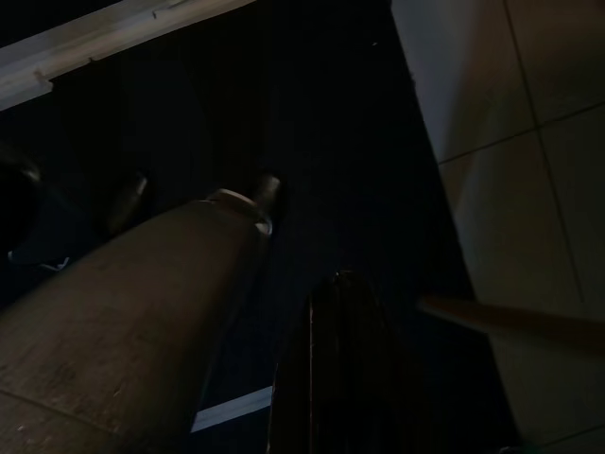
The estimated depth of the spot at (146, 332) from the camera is 10.3 centimeters.
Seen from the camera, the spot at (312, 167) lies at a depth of 62.4 centimeters.
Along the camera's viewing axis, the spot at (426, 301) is 65.4 centimeters out.
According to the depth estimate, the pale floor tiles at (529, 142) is 64.3 centimeters from the camera.
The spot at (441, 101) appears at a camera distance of 62.8 centimeters.
